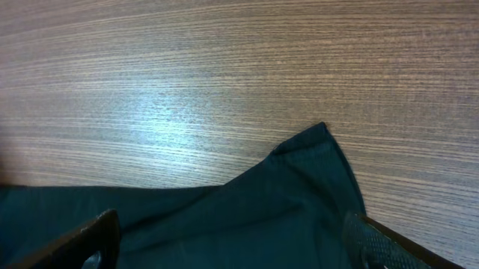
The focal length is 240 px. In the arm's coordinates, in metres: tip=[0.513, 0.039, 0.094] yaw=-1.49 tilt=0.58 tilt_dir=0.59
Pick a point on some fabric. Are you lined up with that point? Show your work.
Fabric: at (262, 221)
Where the gripper would land: (276, 186)
Error right in the image ≈ -0.012 m
Error up in the image ≈ -0.029 m
Image right, in the arm's axes = (cos(yaw), sin(yaw)) = (cos(-1.49), sin(-1.49)) = (0.081, -0.997)
Image up, in the arm's axes = (-sin(yaw), cos(yaw)) = (0.997, 0.081)
Move = error right * image right + error up * image up = -0.012 * (0.081, -0.997) + (-0.029) * (0.997, 0.081) = (-0.030, 0.010) m
New position = tip + move = (0.513, 0.039) + (-0.030, 0.010) = (0.483, 0.049) m
Length of the move = sqrt((-0.030)^2 + 0.010^2) = 0.032 m
Lined up (within 0.02 m)? 0.032 >= 0.02, so no
